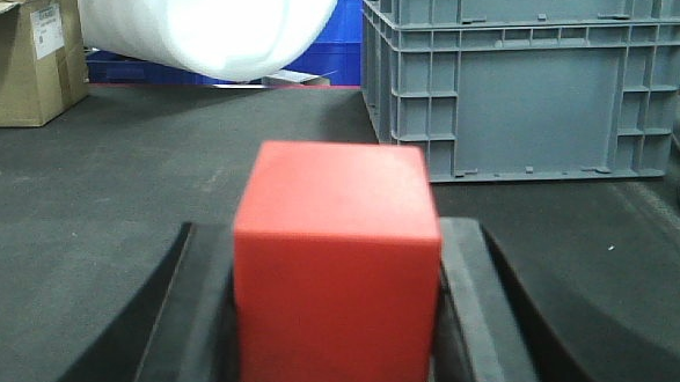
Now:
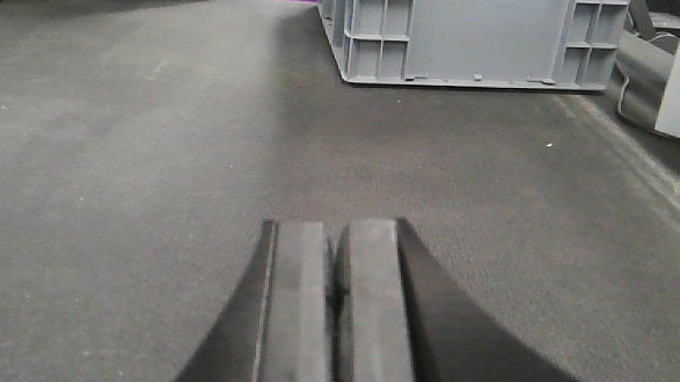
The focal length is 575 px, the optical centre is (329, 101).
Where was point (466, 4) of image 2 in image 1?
[510, 99]
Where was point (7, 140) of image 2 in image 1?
[78, 273]
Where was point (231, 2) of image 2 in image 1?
[278, 94]
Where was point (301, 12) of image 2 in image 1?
[346, 99]
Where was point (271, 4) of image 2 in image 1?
[317, 92]
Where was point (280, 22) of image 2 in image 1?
[327, 113]
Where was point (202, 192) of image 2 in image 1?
hidden
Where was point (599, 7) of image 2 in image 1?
[648, 94]
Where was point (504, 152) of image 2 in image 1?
[564, 259]
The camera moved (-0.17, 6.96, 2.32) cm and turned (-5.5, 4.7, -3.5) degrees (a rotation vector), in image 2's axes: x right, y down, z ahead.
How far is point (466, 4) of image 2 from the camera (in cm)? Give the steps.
In image 1: (510, 99)
Lens distortion: small
With the camera's turn undone = (510, 99) rotated by (5.5, -4.7, 3.5) degrees = (461, 54)
Shift in y = 54 − 4 = 50 px
Pixels from centre = 54 − 101 = -47 px
Depth = (focal length × move down − pixels from centre × move ahead) / shift = (575 × 6.96 − (-47) × 2.32) / 50 = (4002 − (-109.04)) / 50 = 4111.04 / 50 = 82.2 cm
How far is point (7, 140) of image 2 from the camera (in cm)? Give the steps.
In image 1: (78, 273)
Lens distortion: small
With the camera's turn undone = (78, 273) rotated by (5.5, -4.7, 3.5) degrees = (18, 203)
Shift in y = 203 − 140 = 63 px
Pixels from centre = 203 − 101 = 102 px
Depth = (focal length × move down − pixels from centre × move ahead) / shift = (575 × 6.96 − 102 × 2.32) / 63 = (4002 − 236.64) / 63 = 3765.36 / 63 = 59.8 cm
